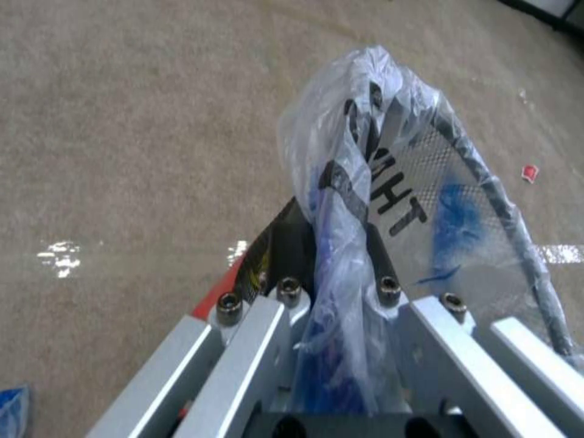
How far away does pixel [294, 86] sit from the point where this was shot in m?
0.724 meters
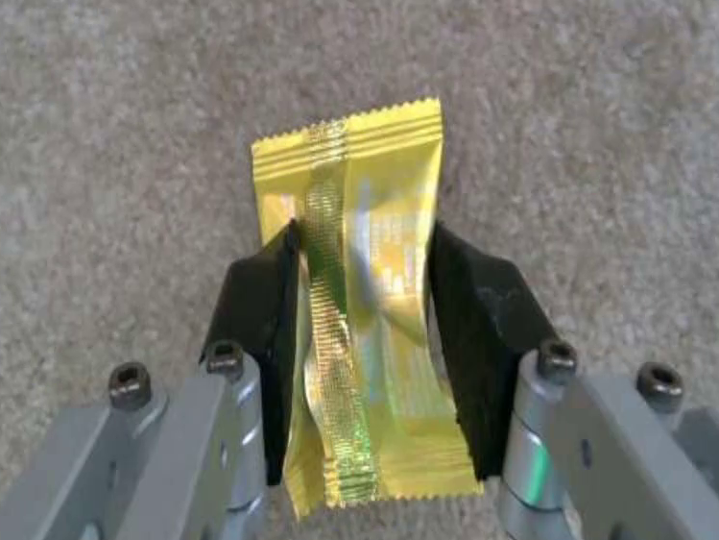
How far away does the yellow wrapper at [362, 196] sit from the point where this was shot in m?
0.123 meters
